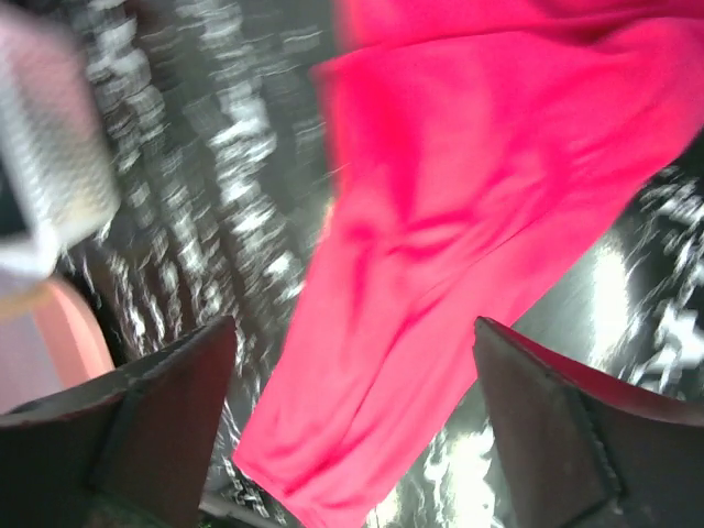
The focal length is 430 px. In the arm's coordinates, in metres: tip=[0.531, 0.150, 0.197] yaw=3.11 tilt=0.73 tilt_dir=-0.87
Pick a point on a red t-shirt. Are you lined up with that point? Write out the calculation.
Red t-shirt: at (462, 253)
Where the gripper would land, going straight down: (487, 218)
Error right in the picture ~ -0.017 m
Error up in the picture ~ -0.029 m
Picture right, in the arm's axes = (cos(yaw), sin(yaw)) = (cos(3.11), sin(3.11)) = (-1.000, 0.032)
Picture up, in the arm's axes = (-sin(yaw), cos(yaw)) = (-0.032, -1.000)
Move = error right * picture right + error up * picture up = -0.017 * (-1.000, 0.032) + (-0.029) * (-0.032, -1.000) = (0.018, 0.028) m
Goal = tip + move = (0.531, 0.150) + (0.018, 0.028) = (0.549, 0.178) m
Distance to move = sqrt(0.018**2 + 0.028**2) = 0.033 m
Lined up (within 0.02 m)? 0.033 >= 0.02, so no
